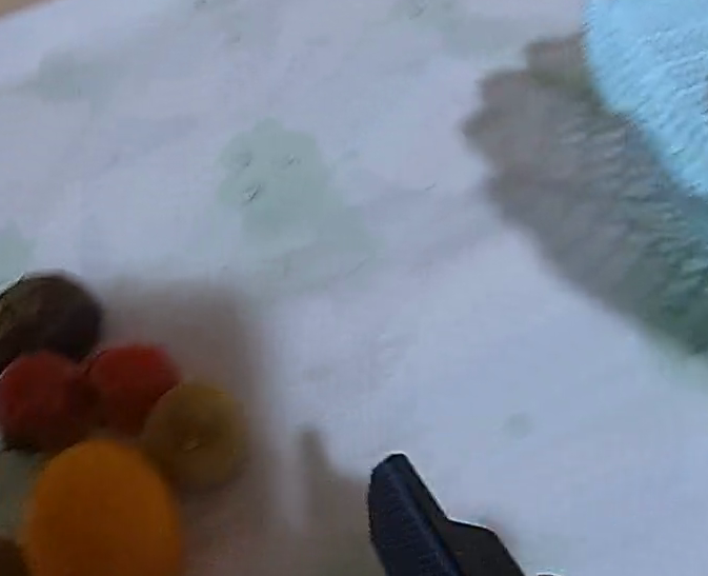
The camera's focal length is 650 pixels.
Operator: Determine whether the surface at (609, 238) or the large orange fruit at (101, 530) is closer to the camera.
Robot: the large orange fruit at (101, 530)
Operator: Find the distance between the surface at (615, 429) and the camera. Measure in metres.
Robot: 0.16 m
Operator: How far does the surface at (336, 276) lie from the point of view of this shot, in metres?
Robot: 0.21 m
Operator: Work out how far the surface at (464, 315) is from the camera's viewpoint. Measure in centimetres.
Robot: 19 cm
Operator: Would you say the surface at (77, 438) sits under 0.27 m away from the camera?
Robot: yes
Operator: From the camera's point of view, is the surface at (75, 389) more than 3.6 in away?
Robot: yes
